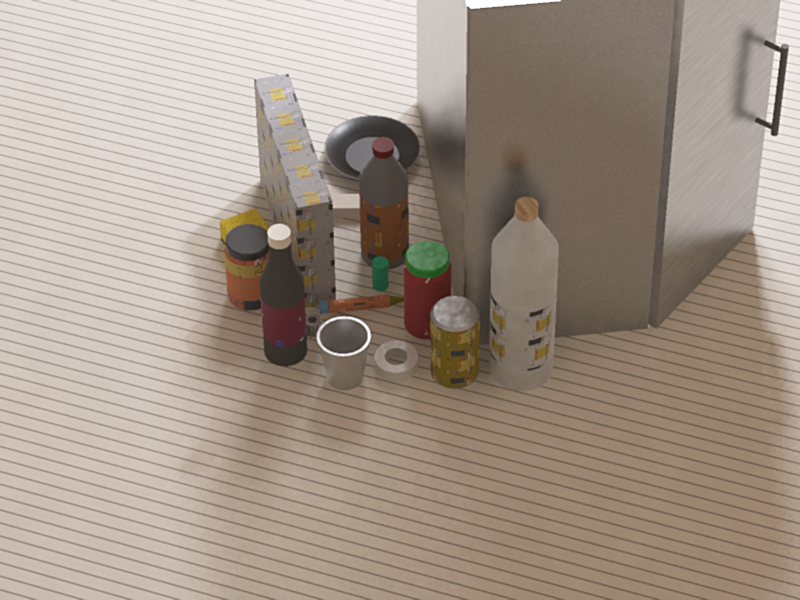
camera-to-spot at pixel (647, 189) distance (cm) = 362
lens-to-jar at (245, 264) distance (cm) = 377
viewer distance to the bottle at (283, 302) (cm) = 368
